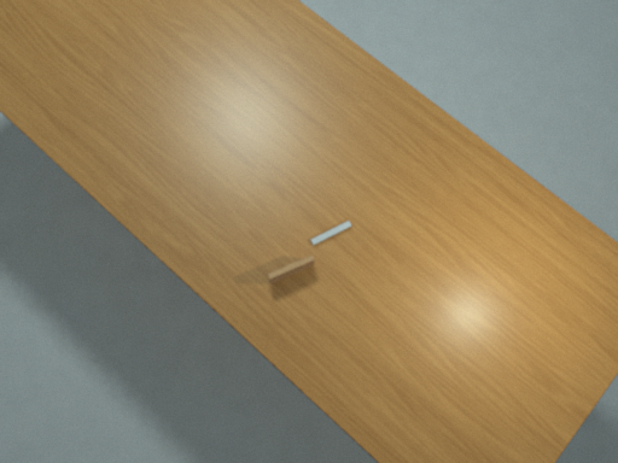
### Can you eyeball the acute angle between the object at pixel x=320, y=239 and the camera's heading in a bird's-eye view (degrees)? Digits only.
60

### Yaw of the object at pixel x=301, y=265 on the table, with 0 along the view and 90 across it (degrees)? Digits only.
64

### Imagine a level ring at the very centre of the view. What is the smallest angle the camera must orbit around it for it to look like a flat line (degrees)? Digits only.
74

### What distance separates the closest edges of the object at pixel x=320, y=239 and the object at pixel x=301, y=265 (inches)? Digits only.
1.3

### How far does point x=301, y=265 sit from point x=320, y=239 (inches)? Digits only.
3.4

